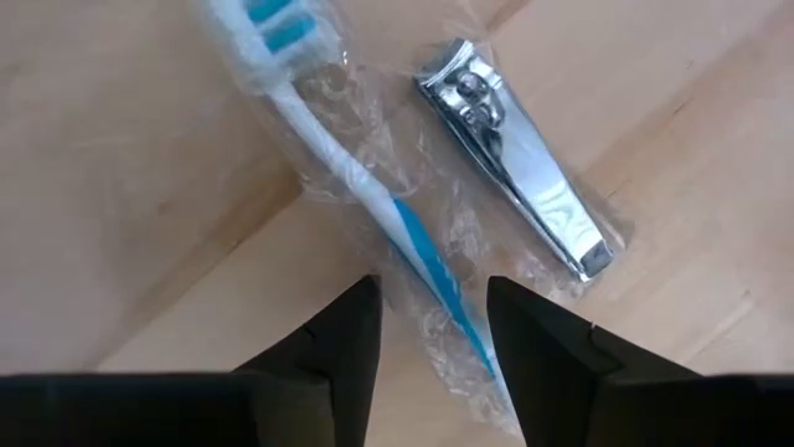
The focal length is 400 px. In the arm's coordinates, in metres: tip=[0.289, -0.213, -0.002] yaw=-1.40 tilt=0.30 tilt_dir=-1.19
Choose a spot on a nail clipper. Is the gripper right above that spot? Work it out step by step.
Nail clipper: at (515, 154)
Spot straight below the gripper: (437, 297)
Offset right in the picture ≈ 0.020 m
Offset up in the picture ≈ 0.037 m
Picture right, in the arm's axes = (cos(yaw), sin(yaw)) = (cos(-1.40), sin(-1.40)) = (0.170, -0.985)
Picture up, in the arm's axes = (-sin(yaw), cos(yaw)) = (0.985, 0.170)
Move = offset right × picture right + offset up × picture up = 0.020 × (0.170, -0.985) + 0.037 × (0.985, 0.170) = (0.040, -0.013) m
New position = tip + move = (0.289, -0.213) + (0.040, -0.013) = (0.329, -0.226) m
Length of the move = √(0.040² + (-0.013)²) = 0.042 m
Lined up (within 0.02 m)? 0.042 ≥ 0.02, so no
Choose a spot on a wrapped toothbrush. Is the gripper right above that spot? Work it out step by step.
Wrapped toothbrush: at (361, 186)
Spot straight below the gripper: (437, 297)
Offset right in the picture ≈ -0.020 m
Offset up in the picture ≈ 0.032 m
Picture right, in the arm's axes = (cos(yaw), sin(yaw)) = (cos(-1.40), sin(-1.40)) = (0.170, -0.985)
Picture up, in the arm's axes = (-sin(yaw), cos(yaw)) = (0.985, 0.170)
Move = offset right × picture right + offset up × picture up = -0.020 × (0.170, -0.985) + 0.032 × (0.985, 0.170) = (0.028, 0.025) m
New position = tip + move = (0.289, -0.213) + (0.028, 0.025) = (0.317, -0.188) m
Length of the move = √(0.028² + 0.025²) = 0.038 m
Lined up (within 0.02 m)? 0.038 ≥ 0.02, so no
